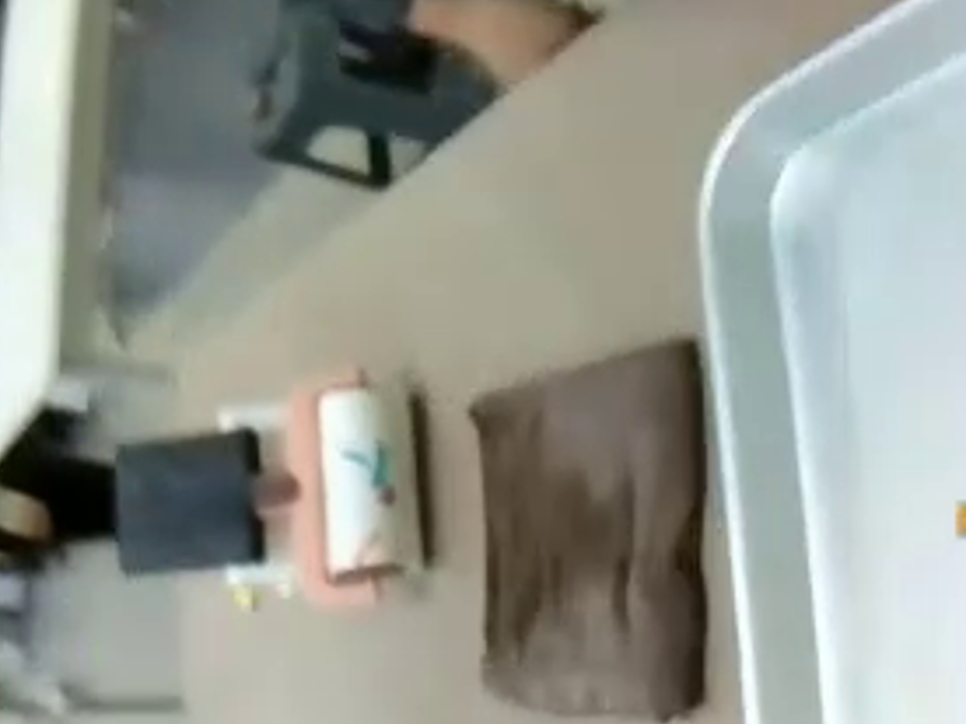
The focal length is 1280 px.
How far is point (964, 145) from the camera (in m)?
0.407
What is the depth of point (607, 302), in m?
0.584
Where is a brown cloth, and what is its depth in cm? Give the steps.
Position in the image: (596, 473)
Edge pixels: (587, 369), (601, 715)
Apparent span = sqrt((601 - 587)**2 + (715 - 369)**2) = 346 px
True span ~ 15.5 cm
Distance from the camera = focal length * true span / apparent span = 1280 * 15.5 / 346 = 57.3 cm
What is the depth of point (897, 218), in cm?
43.4
